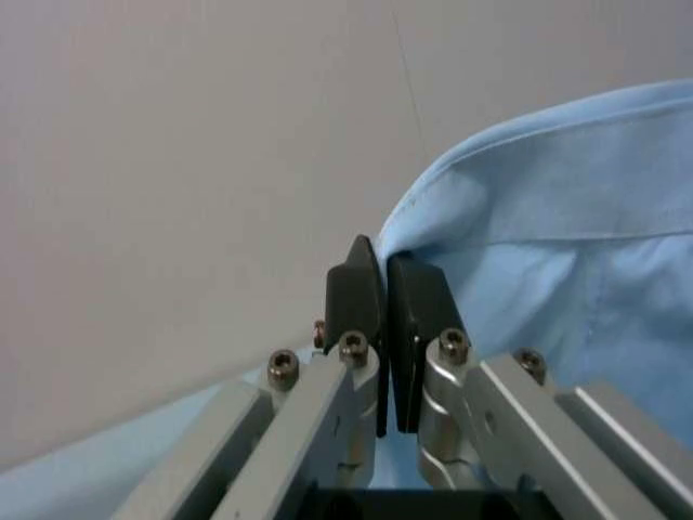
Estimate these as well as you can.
(1) At what distance from the camera does the spot at (36, 28) appear (centimeters)? Just the number.
Solution: 44.7
(2) At what distance from the camera does the spot at (193, 178) appear (centimeters)? Just the number.
Solution: 51.8
(3) At what distance from the camera does the spot at (223, 109) appear (centimeters)? Just the number.
Solution: 49.7
(4) At what distance from the camera does the spot at (131, 204) appear (centimeters)? Just the number.
Solution: 51.6
